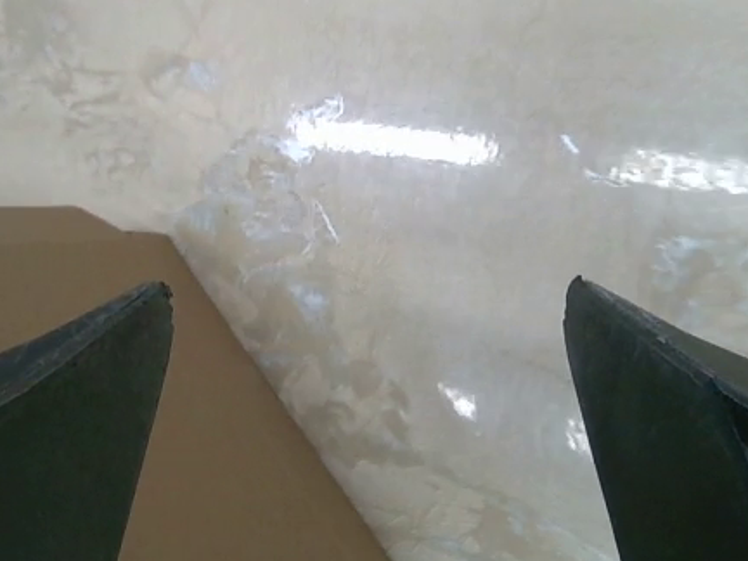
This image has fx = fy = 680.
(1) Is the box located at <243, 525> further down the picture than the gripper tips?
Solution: Yes
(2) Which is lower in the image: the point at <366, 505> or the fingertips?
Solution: The point at <366, 505>
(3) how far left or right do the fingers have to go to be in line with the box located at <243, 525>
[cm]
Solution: Left: 4.5 cm
